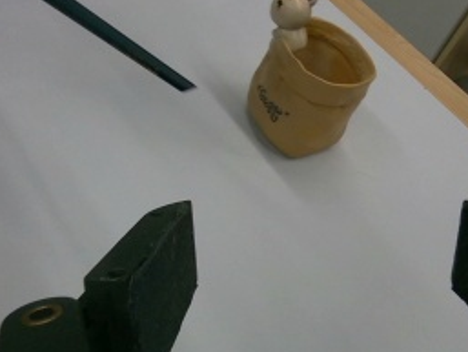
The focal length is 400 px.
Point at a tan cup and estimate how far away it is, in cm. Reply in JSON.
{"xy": [312, 81], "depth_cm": 25.5}
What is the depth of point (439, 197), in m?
0.340
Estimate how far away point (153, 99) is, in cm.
30.5
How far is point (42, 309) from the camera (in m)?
0.066
